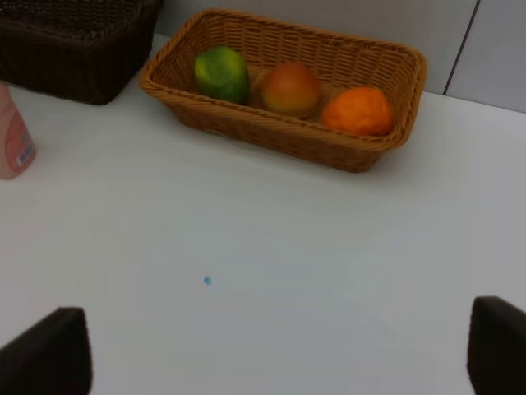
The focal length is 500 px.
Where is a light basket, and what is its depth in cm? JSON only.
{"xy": [264, 127], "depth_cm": 49.6}
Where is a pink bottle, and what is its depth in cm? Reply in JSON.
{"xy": [12, 136], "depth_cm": 47.8}
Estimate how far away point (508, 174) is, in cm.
54.9
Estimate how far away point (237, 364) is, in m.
0.388
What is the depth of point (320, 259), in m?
0.459
